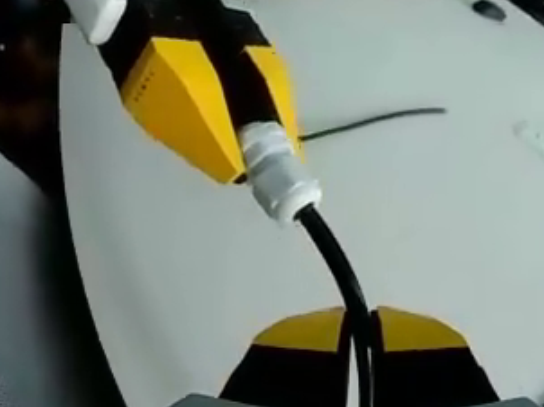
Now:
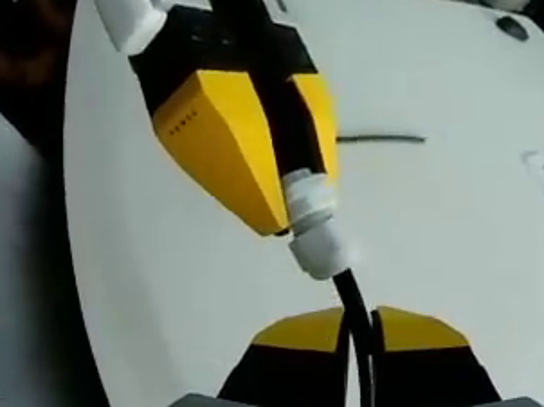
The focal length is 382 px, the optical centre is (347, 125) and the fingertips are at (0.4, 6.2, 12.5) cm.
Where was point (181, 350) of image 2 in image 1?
[191, 362]
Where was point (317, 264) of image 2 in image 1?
[276, 201]
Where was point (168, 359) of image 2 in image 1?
[180, 372]
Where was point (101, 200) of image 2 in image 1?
[104, 220]
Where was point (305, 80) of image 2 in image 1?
[258, 51]
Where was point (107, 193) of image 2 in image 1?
[109, 213]
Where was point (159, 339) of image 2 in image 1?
[169, 349]
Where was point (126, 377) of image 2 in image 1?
[141, 390]
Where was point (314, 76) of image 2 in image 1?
[267, 49]
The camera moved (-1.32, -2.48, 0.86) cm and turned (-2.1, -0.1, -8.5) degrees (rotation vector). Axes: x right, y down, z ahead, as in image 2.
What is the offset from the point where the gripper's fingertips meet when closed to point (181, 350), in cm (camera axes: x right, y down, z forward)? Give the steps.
Same point in image 1: (191, 362)
Lens distortion: too large to triangulate
Depth: about 21.8 cm
Right of the camera: about -11.8 cm
Down from the camera: about 15.9 cm
Offset = (right, down, depth) - fingertips = (-11.8, 15.9, 21.8) - (0.4, 6.2, 12.5) = (-12.2, 9.7, 9.3) cm
Between the fingers? no
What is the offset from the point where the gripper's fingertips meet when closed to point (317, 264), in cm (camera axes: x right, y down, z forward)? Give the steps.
Same point in image 1: (276, 201)
Lens distortion: small
Without the rotation = (276, 201) rotated by (2.1, 0.1, 8.5) degrees = (268, 175)
Parallax in y = 175 - 264 = -89 px
Pixels from centre = 175 - 125 = 50 px
Depth = (focal length * move down - pixels from centre * move ahead) / parallax = (382 * (-2.48) - 50 * 0.86) / (-89) = (-947.36 - 43) / (-89) = -990.36 / (-89) = 11.1 cm
Right of the camera: about -0.9 cm
Down from the camera: about 4.2 cm
Offset = (right, down, depth) - fingertips = (-0.9, 4.2, 11.1) - (0.4, 6.2, 12.5) = (-1.3, -2.0, -1.4) cm
Between the fingers? no
